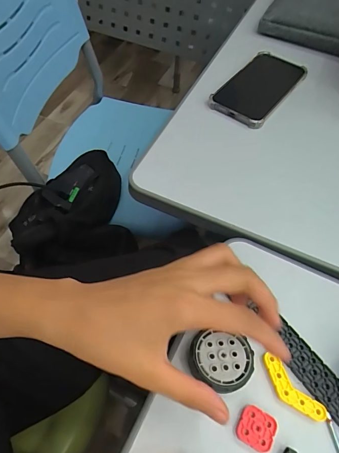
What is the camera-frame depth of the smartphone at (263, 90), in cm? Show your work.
Opposite edges: (209, 106), (306, 69)
True size across the view: about 15.5 cm
Apparent size = sqrt((306 - 209)^2 + (106 - 69)^2) = 104 px
Focal length: about 330 px
Depth = focal length * true size / apparent size = 330 * 15.5 / 104 = 49.2 cm
